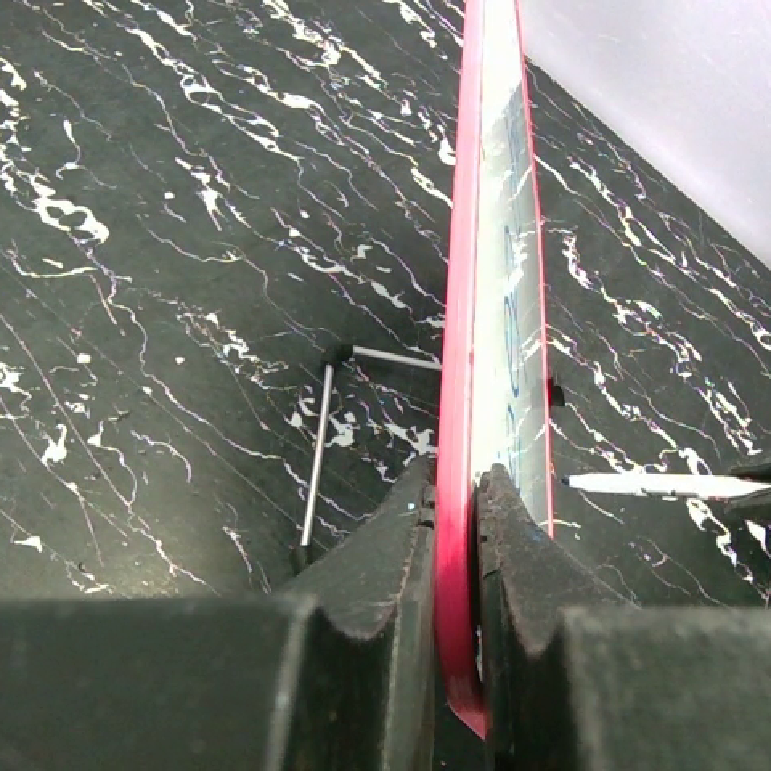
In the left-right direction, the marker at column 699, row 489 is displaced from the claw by 0.103 meters to the right.
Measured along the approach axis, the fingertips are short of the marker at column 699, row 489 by 0.079 meters.
